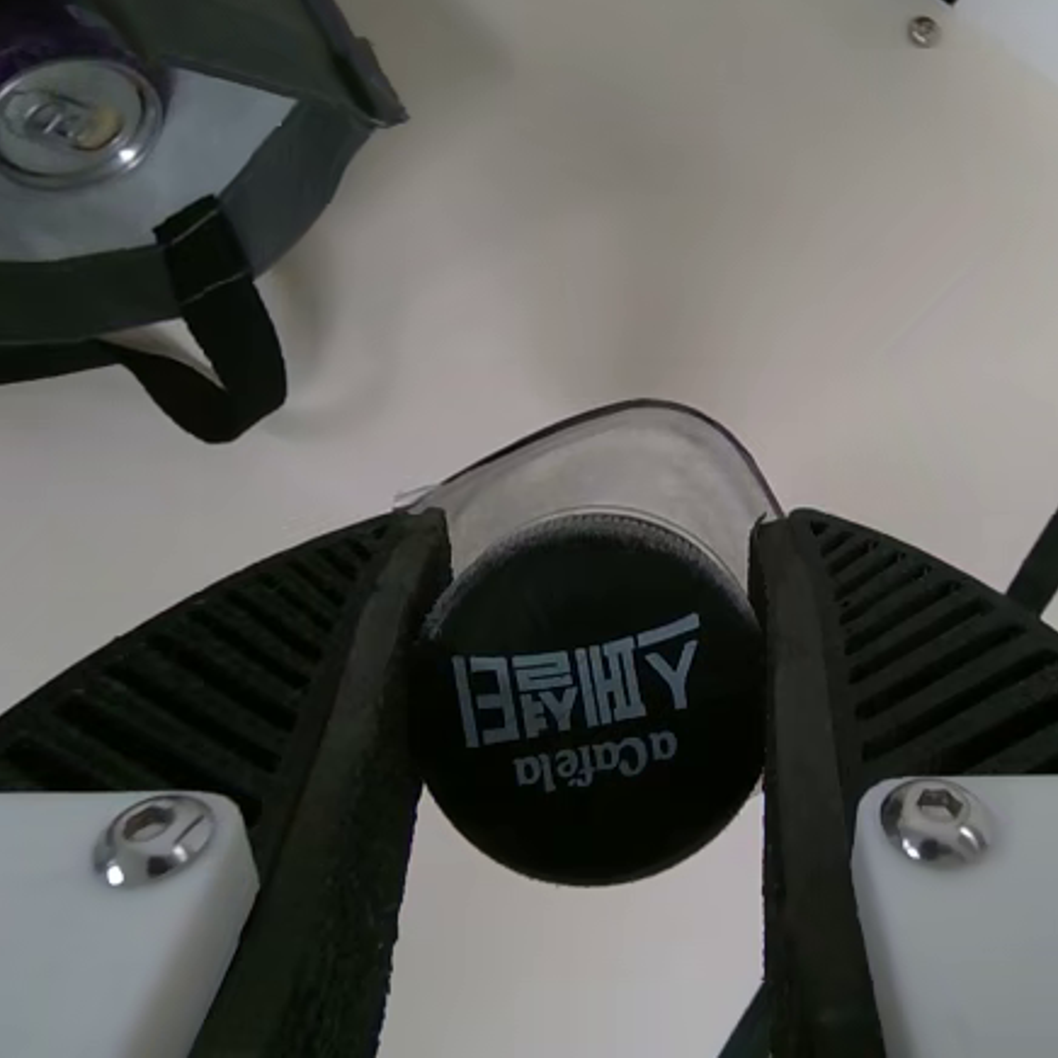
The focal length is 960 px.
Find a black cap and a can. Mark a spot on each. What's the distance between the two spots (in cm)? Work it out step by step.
Black cap: pixel (586, 680), depth ≈ 9.8 cm
Can: pixel (30, 74), depth ≈ 27.4 cm
Offset in the image plane ≈ 22.5 cm
Depth offset = 27.4 - 9.8 = 17.6 cm
Straight-line distance = √(offset in the image plane² + depth offset²) = √(22.5² + 17.6²) = 28.6 cm
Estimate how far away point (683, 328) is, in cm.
38.4
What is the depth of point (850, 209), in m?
0.399
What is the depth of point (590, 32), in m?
0.390
